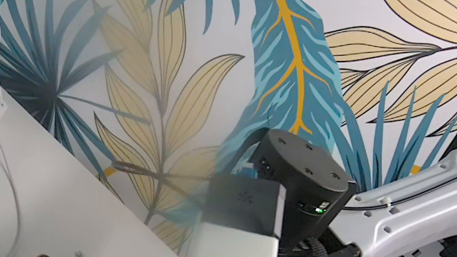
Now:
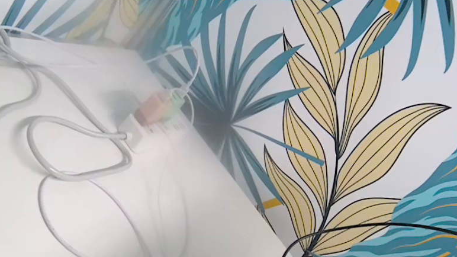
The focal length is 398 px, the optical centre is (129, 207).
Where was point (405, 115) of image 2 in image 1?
[211, 67]
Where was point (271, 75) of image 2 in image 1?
[87, 39]
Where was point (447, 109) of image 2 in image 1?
[242, 58]
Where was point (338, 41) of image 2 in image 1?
[142, 0]
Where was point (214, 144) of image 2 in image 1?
[44, 118]
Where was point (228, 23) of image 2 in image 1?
out of view
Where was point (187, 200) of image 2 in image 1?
[15, 184]
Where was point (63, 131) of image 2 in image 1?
out of view
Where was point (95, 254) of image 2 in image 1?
out of view
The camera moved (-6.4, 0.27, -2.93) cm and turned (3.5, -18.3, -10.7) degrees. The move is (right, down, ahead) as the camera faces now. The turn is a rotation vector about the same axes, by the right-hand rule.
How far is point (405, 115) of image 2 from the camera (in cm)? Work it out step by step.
Same point in image 1: (211, 67)
Lens distortion: small, but non-square pixels can throw off triangulation
Depth: about 67.8 cm
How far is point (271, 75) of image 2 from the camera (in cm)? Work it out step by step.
Same point in image 1: (87, 39)
Lens distortion: small, but non-square pixels can throw off triangulation
Depth: about 77.6 cm
